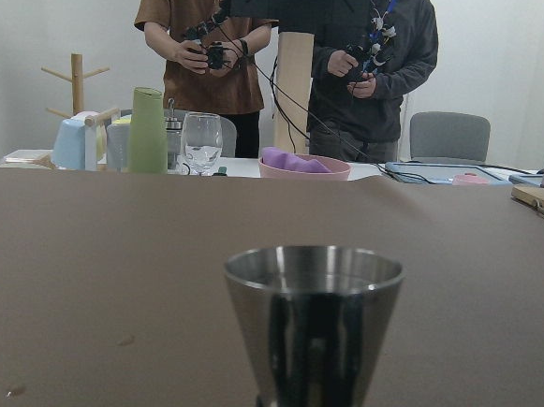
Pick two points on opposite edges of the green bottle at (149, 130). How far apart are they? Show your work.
Real size ≈ 6.0 cm
Edges: (129, 130), (165, 130)
Size in pixels = 165 − 129 = 36 px
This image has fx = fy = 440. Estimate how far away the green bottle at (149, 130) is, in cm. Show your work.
Depth = focal length × real size ÷ size in pixels = 440 × 6.0 ÷ 36 = 73.3 cm
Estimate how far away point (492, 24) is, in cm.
267.7
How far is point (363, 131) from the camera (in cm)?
168.0
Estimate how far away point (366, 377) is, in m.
0.172
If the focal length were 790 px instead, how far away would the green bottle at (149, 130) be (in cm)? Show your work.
Depth = focal length × real size ÷ size in pixels = 790 × 6.0 ÷ 36 = 131.7 cm
